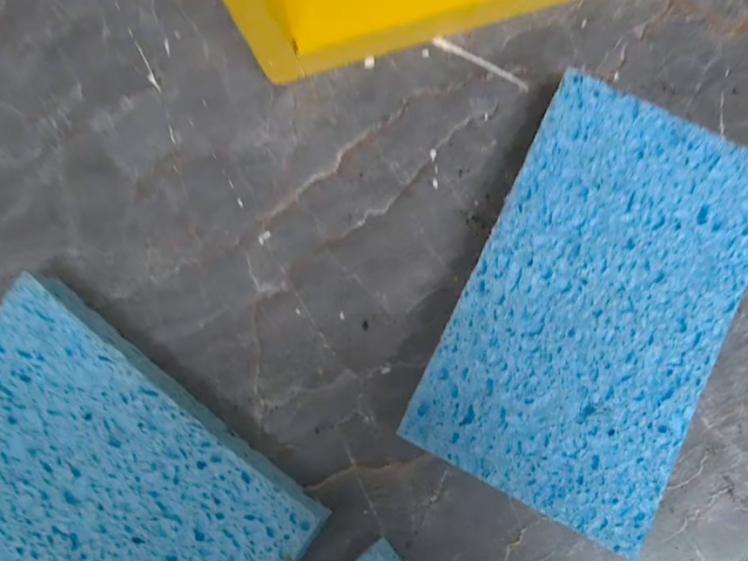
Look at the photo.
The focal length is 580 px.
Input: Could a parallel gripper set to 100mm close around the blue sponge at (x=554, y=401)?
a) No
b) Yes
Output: b)
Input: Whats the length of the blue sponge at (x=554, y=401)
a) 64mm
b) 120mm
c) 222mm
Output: b)
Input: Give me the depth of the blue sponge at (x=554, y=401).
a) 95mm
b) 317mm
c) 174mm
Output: c)
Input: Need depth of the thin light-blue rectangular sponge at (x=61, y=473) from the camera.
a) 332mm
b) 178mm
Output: b)
